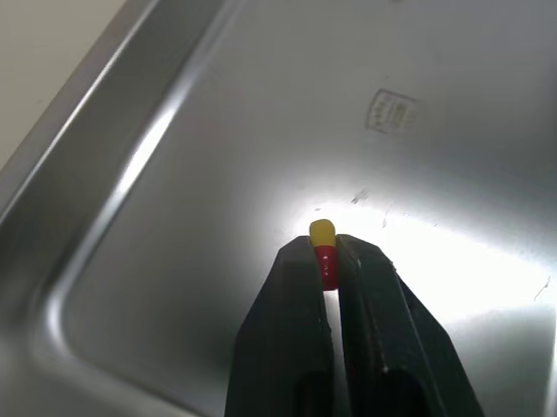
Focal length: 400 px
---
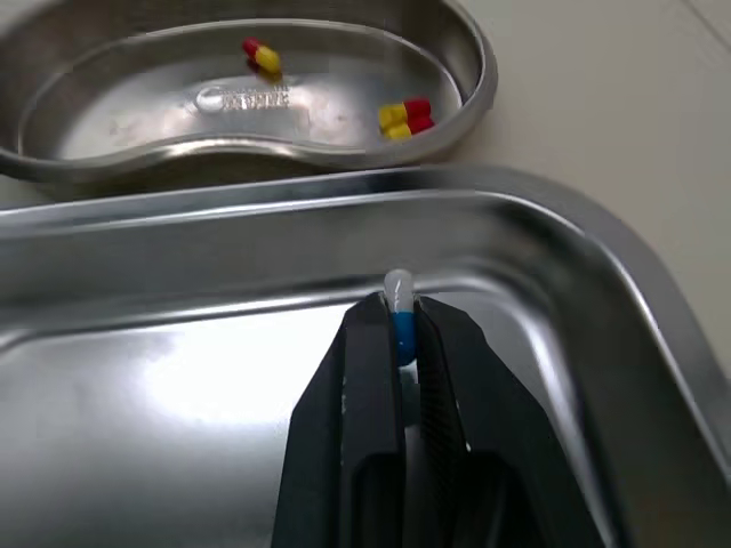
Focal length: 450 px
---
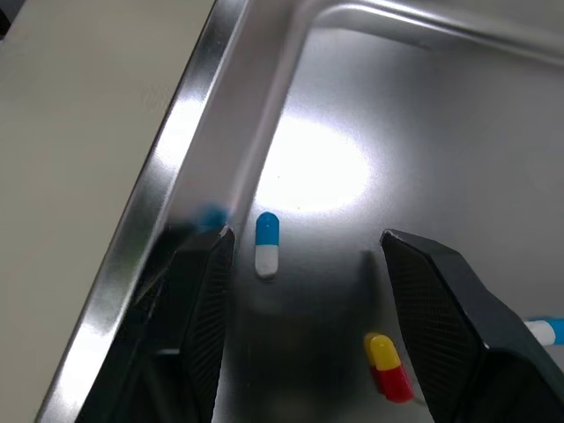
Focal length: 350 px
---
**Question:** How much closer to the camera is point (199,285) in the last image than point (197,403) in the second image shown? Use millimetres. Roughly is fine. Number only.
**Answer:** 46

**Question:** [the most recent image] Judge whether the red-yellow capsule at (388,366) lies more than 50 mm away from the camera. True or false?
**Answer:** True.

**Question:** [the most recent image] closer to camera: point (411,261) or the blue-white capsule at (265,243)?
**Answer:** point (411,261)

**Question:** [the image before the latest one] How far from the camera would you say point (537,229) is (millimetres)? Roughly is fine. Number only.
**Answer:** 116

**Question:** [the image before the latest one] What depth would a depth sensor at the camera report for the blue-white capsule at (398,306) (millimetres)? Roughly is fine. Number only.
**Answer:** 100

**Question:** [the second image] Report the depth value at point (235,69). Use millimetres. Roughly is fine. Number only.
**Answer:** 196

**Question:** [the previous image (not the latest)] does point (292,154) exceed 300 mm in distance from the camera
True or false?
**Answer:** False.

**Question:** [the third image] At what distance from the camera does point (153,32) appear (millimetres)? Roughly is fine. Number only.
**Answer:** 135

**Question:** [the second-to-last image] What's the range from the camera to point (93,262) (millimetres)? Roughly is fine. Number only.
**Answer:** 116

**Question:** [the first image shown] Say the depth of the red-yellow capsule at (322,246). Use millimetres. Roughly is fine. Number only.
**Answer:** 93

